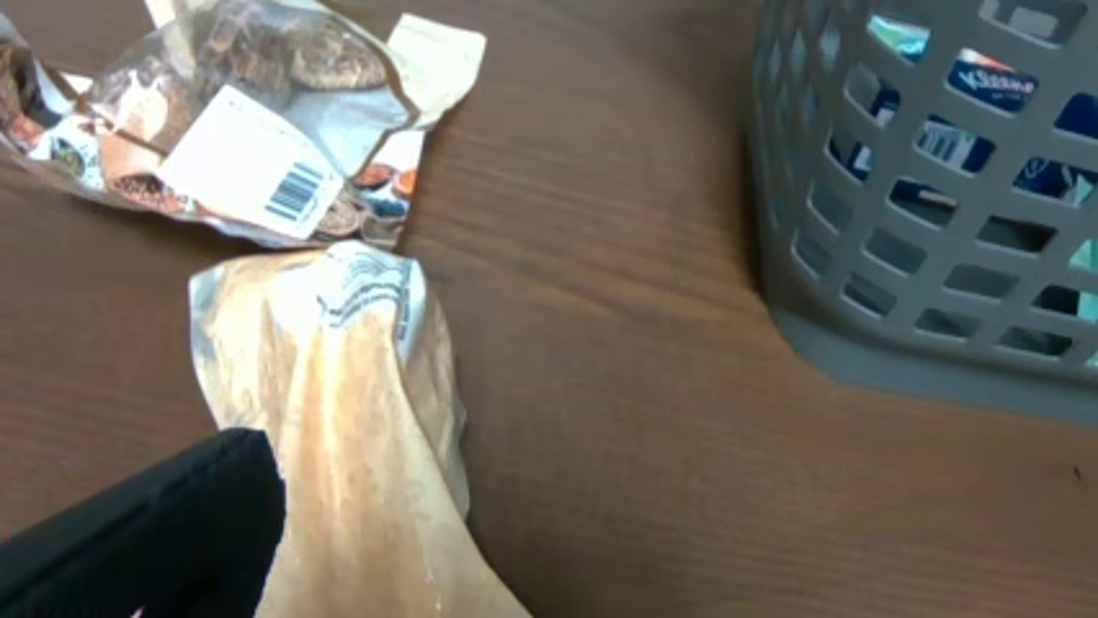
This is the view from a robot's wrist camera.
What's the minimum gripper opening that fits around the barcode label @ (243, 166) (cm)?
4.8
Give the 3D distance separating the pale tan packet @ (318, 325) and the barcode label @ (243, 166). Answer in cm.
8.4
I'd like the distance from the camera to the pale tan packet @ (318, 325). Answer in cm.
21.8
